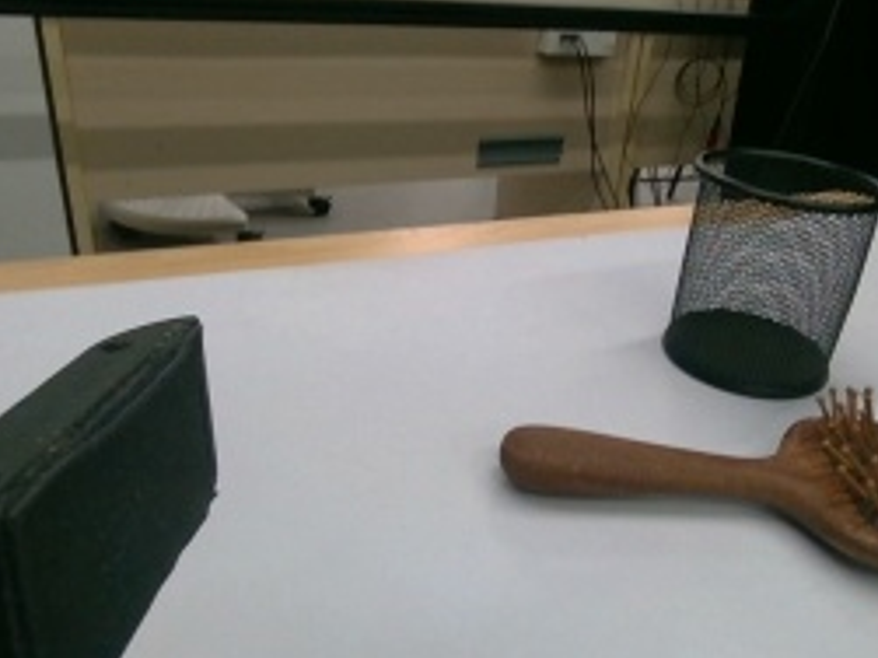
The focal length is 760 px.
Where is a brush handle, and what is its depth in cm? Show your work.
Position in the image: (571, 463)
Edge pixels: (501, 459), (784, 469)
Size in the image = sqrt((784 - 501)^2 + (469 - 459)^2) = 283 px
Real size ≈ 10.4 cm
Depth = focal length * real size / size in the image = 760 * 10.4 / 283 = 27.9 cm
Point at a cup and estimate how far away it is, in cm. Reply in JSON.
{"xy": [788, 208], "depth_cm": 32.0}
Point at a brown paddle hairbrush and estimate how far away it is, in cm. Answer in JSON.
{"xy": [834, 477], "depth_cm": 27.5}
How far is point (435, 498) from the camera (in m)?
0.277
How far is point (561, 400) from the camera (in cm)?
34.2
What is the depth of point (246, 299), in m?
0.410
